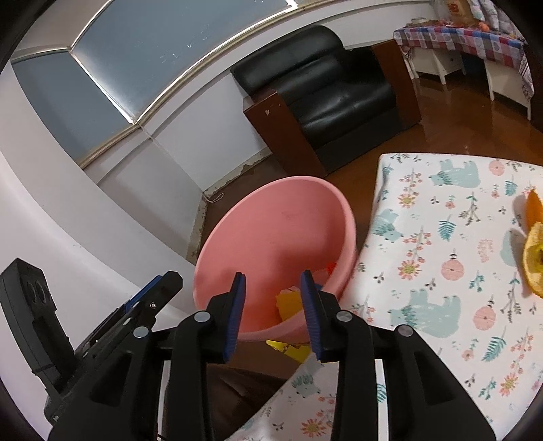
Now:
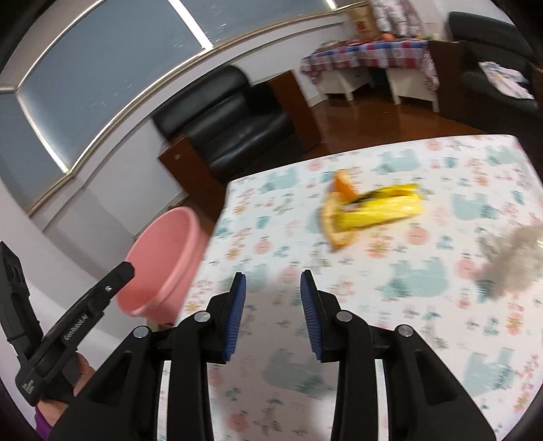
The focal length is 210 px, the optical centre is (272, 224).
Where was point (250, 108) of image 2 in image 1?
[345, 72]
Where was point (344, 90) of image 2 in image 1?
[438, 72]
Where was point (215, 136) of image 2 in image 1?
[305, 96]
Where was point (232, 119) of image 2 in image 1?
[324, 81]
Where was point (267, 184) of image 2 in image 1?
[440, 173]
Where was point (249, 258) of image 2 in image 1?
[432, 282]
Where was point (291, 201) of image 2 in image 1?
[475, 208]
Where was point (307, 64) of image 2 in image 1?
[399, 37]
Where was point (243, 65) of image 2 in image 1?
[333, 28]
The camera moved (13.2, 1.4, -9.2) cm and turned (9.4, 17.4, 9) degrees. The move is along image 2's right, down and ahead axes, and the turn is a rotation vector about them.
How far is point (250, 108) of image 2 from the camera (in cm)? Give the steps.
Match in image 1: (345, 72)
Lens distortion: too large to triangulate
Estimated depth: about 134.9 cm
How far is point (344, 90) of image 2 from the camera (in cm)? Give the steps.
Match in image 1: (438, 72)
Lens distortion: too large to triangulate
Estimated depth: about 156.6 cm
